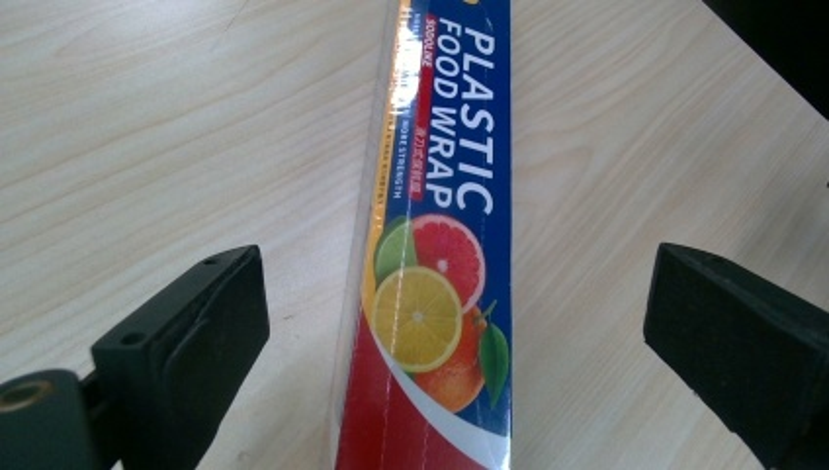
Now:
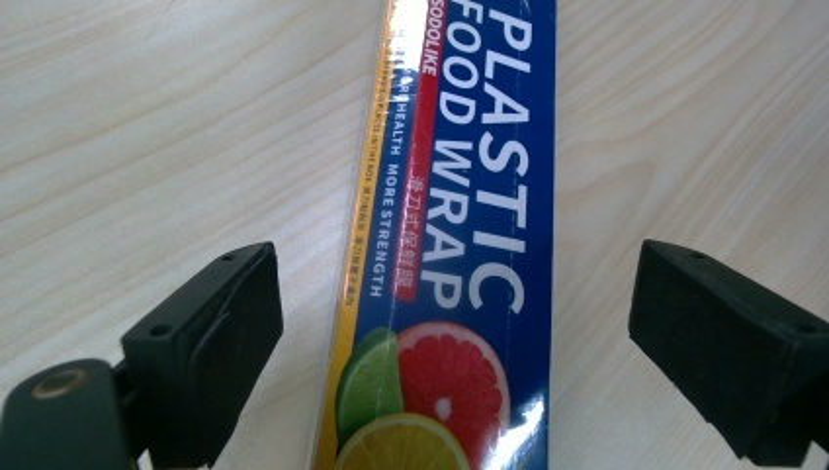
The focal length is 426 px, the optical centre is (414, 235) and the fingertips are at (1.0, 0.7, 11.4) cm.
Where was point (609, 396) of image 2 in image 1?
[562, 312]
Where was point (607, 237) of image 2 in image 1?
[557, 200]
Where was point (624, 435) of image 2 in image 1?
[574, 341]
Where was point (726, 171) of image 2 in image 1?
[647, 155]
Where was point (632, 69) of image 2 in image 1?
[573, 80]
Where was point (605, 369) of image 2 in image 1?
[559, 293]
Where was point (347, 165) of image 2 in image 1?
[362, 142]
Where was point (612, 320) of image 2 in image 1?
[564, 257]
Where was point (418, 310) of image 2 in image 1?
[425, 206]
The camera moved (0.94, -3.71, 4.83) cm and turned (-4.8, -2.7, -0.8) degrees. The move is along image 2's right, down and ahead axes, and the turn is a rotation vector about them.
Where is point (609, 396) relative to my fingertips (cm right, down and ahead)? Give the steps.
Same point in image 1: (562, 312)
Lens distortion: small
With the camera's turn undone = (562, 312) rotated by (4.8, 2.7, 0.8) degrees = (582, 279)
Shift in y = 279 - 396 = -117 px
Pixels from centre = 279 - 235 = 44 px
Depth = (focal length · move down - pixels from centre · move ahead) / shift = (426 · (-3.71) - 44 · 4.83) / (-117) = (-1580.46 - 212.52) / (-117) = -1792.98 / (-117) = 15.3 cm
Right of the camera = (x - centre x) · depth / focal length = (609 - 414) · 15.3 / 426 = 7.0 cm
Down from the camera = (y - centre y) · depth / focal length = (396 - 235) · 15.3 / 426 = 5.8 cm
From the fingertips = (right, down, depth) - fingertips = (7.0, 5.8, 15.3) - (1.0, 0.7, 11.4) = (6.0, 5.1, 3.9) cm
Between the fingers? no
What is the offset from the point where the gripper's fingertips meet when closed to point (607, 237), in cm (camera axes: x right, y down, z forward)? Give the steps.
Same point in image 1: (557, 200)
Lens distortion: small
With the camera's turn undone = (557, 200) rotated by (4.8, 2.7, 0.8) degrees = (582, 165)
Shift in y = 165 - 237 = -72 px
Pixels from centre = 165 - 235 = -70 px
Depth = (focal length · move down - pixels from centre · move ahead) / shift = (426 · (-3.71) - (-70) · 4.83) / (-72) = (-1580.46 - (-338.1)) / (-72) = -1242.36 / (-72) = 17.3 cm
Right of the camera = (x - centre x) · depth / focal length = (607 - 414) · 17.3 / 426 = 7.8 cm
Down from the camera = (y - centre y) · depth / focal length = (237 - 235) · 17.3 / 426 = 0.1 cm
From the fingertips = (right, down, depth) - fingertips = (7.8, 0.1, 17.3) - (1.0, 0.7, 11.4) = (6.8, -0.6, 5.9) cm
Between the fingers? no
